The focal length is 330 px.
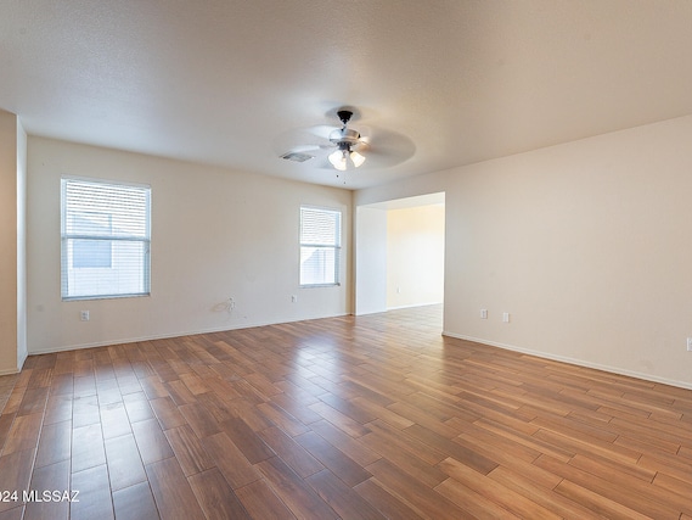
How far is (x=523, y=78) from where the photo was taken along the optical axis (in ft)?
8.12

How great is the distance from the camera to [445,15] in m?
1.85

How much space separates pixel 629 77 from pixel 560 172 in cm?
160

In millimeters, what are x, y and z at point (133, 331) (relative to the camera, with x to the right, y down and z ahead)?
(-2928, 992, 4770)

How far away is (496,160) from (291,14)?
141 inches

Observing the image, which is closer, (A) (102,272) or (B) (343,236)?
(A) (102,272)

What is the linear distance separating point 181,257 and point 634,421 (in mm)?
5504

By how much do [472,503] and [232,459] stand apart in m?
1.37

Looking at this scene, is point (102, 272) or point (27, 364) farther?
point (102, 272)

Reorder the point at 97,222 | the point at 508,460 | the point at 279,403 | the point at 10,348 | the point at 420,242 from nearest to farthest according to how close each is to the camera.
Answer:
the point at 508,460
the point at 279,403
the point at 10,348
the point at 97,222
the point at 420,242

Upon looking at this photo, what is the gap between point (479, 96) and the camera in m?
2.78

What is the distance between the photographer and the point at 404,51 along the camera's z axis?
2195 mm

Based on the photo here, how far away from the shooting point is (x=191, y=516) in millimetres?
1586

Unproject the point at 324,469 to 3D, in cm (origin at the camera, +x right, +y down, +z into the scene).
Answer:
(-12, 120, 193)

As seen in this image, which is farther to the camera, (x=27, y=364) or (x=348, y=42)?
(x=27, y=364)

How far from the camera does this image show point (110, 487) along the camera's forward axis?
1814 mm

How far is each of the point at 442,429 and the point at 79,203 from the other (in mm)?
4984

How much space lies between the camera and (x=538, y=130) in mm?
3492

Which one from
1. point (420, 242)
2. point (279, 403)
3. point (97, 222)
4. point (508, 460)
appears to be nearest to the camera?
point (508, 460)

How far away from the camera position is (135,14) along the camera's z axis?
196cm

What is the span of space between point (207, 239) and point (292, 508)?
442 cm

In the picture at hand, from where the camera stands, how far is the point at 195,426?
2433 mm

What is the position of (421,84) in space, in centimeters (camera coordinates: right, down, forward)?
(61, -139, 261)
